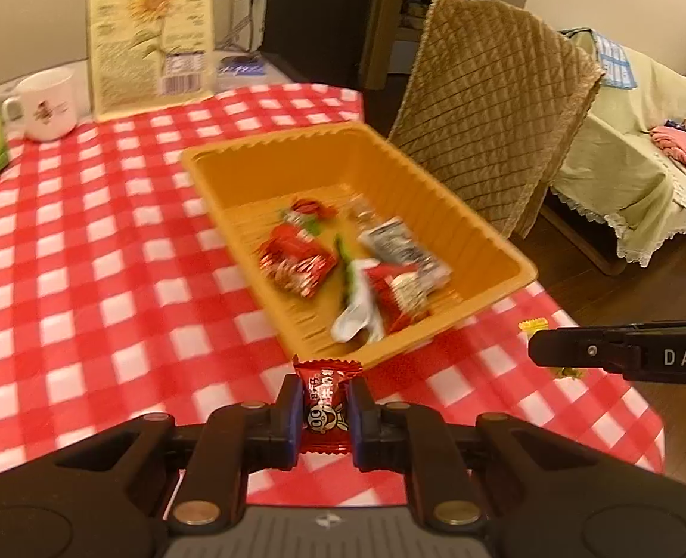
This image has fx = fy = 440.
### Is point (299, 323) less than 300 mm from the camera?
no

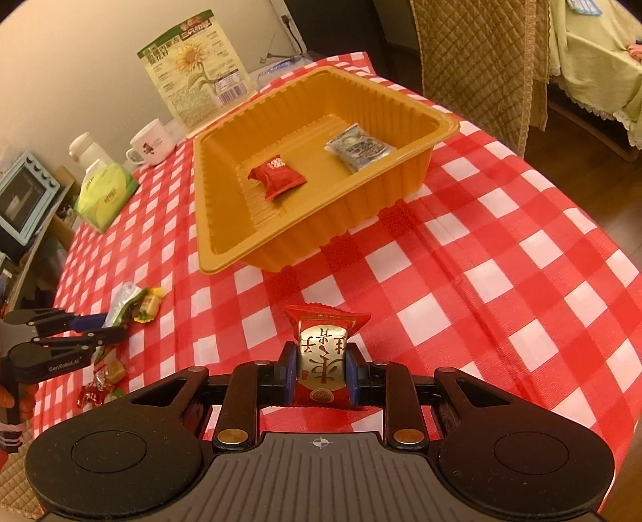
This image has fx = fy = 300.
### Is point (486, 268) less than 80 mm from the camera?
no

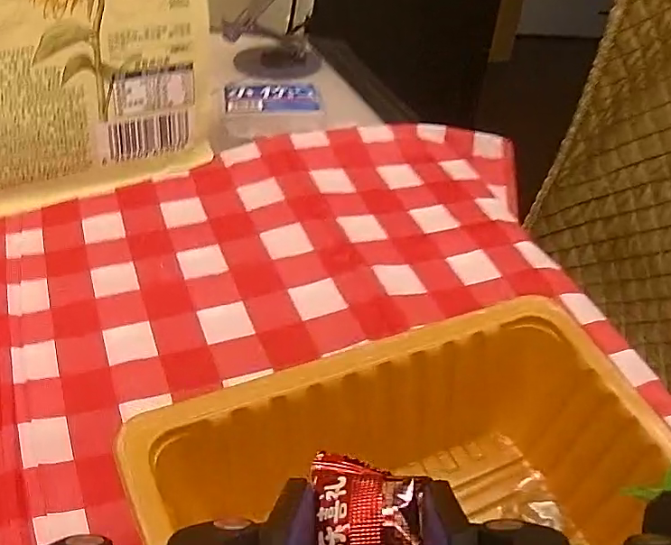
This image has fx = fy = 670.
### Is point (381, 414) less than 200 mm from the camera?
no

